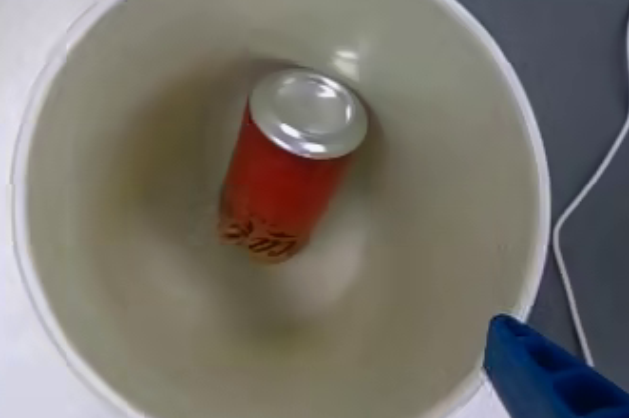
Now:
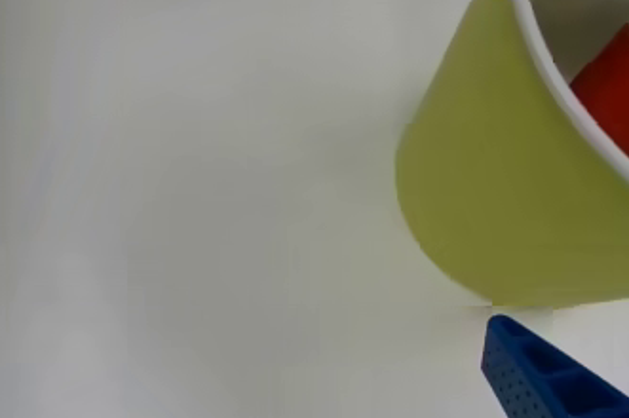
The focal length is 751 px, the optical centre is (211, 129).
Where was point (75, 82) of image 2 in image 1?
out of view
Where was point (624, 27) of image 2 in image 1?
[255, 105]
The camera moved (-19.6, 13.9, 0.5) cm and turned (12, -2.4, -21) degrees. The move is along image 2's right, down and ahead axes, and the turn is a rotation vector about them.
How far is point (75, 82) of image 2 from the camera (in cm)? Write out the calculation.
In image 1: out of view, so can't triangulate
Depth by eye ≈ 49.1 cm
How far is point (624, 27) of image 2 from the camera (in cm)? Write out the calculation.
In image 1: (255, 105)
Lens distortion: small
Corrected for the turn = (255, 105) rotated by (-12, 2.4, 21) degrees = (264, 284)
Shift in x = 264 - 624 = -360 px
Pixels from centre = 264 - 211 = 53 px
Depth = (focal length * move right - pixels from centre * move ahead) / shift = (751 * (-19.6) - 53 * 0.5) / (-360) = (-14719.6 - 26.5) / (-360) = -14746.1 / (-360) = 41.0 cm
